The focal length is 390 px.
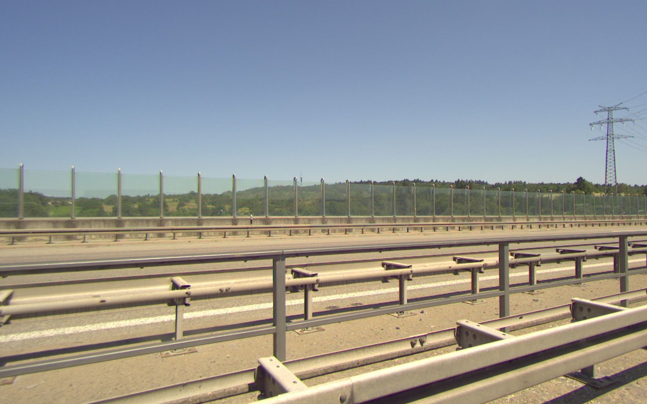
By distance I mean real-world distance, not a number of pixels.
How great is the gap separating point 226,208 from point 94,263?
41.1 ft

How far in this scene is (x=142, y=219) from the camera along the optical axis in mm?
21037

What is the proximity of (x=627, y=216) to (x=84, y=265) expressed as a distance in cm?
5314

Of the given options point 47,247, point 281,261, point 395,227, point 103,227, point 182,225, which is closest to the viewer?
point 281,261

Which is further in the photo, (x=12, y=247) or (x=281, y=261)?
(x=281, y=261)

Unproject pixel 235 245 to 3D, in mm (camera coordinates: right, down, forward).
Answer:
(-3646, 1739, 16380)

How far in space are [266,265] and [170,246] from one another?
7.89m

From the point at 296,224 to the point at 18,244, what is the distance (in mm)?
15995

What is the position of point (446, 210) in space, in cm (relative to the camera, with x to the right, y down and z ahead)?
(1021, 70, 3205)

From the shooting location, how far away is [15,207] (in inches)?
371

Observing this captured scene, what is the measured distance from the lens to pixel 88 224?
783 inches

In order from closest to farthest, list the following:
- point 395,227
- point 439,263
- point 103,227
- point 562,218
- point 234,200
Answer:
point 439,263
point 103,227
point 234,200
point 395,227
point 562,218

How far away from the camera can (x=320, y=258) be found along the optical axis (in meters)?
11.3

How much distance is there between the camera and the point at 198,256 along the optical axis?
1255 cm

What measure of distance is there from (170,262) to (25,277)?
10.3 ft

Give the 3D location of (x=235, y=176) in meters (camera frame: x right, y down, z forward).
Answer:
(-5.29, -1.47, 23.59)

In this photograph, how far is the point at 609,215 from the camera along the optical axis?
145 feet

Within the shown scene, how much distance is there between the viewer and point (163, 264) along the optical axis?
10.5 m

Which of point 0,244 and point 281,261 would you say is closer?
point 0,244

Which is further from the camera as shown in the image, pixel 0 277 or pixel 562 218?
pixel 562 218

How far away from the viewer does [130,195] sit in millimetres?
20818

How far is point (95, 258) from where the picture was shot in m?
12.0

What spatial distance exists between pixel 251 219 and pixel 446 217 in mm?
16382
